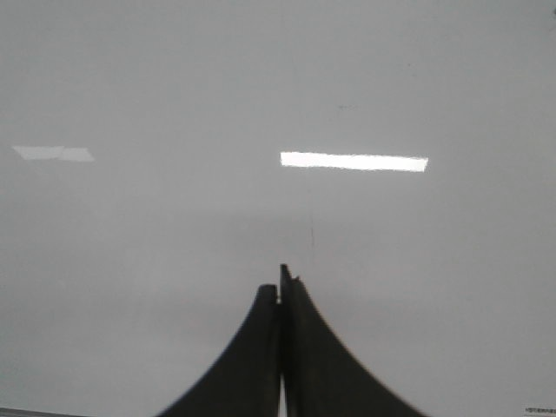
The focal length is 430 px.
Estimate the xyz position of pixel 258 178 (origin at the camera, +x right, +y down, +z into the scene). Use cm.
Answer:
(-1.3, -1.5, 32.0)

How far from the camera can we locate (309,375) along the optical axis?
7.2cm

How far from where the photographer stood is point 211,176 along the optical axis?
32.3cm

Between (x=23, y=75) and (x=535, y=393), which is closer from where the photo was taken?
(x=535, y=393)

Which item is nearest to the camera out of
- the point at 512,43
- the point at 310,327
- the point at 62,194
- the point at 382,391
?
the point at 382,391

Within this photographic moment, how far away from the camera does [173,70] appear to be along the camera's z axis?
0.326m

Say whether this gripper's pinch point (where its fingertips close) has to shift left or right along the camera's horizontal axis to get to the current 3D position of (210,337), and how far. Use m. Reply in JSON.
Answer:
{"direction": "left", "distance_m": 0.053}

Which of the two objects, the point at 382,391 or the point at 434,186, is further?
the point at 434,186

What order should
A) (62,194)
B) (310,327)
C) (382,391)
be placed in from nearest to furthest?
(382,391), (310,327), (62,194)

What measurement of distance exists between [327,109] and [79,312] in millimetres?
248

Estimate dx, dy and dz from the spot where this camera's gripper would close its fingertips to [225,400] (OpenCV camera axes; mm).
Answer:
(-11, -1, -51)

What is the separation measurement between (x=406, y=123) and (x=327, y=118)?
0.056 metres

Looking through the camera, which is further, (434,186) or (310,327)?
(434,186)

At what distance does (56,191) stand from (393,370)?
28.9 centimetres

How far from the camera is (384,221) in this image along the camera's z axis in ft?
1.020

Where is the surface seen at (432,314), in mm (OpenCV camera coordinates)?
(114, 84, 312)

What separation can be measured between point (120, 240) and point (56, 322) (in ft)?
0.278

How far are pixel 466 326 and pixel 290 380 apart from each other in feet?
0.879

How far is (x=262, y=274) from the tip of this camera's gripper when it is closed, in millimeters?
205

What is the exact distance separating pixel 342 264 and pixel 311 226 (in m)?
0.036

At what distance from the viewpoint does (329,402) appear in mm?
63

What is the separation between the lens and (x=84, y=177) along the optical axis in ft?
1.100

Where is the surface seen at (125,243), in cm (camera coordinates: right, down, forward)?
(-11.6, 3.5, 33.2)

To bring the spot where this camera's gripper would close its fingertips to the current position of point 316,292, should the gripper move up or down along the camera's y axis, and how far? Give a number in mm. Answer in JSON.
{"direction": "down", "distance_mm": 37}

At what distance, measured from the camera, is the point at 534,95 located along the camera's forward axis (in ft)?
0.982

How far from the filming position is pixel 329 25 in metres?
0.313

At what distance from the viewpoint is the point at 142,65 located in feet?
1.080
